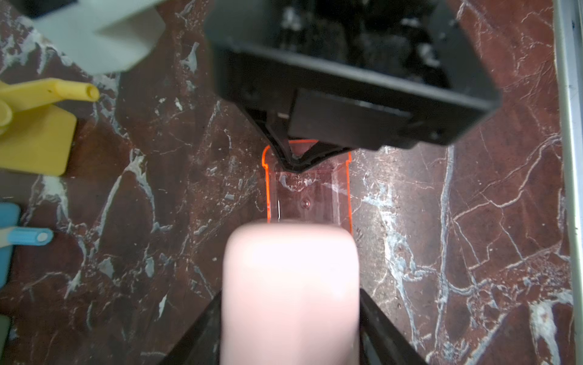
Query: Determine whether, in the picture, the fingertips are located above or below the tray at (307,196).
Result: In the picture, the fingertips are below the tray at (307,196).
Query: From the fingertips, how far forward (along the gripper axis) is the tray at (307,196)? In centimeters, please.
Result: The forward distance from the fingertips along the gripper's pointing direction to the tray at (307,196) is 7.3 cm.
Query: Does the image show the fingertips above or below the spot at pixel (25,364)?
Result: The fingertips appear above the spot at pixel (25,364) in the image.
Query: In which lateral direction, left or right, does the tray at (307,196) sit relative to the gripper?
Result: Compared with the jaws, the tray at (307,196) is off to the right.
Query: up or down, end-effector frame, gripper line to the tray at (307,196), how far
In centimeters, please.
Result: The up/down offset of the tray at (307,196) from the tool axis, in the gripper's own frame, is 0.7 cm up.
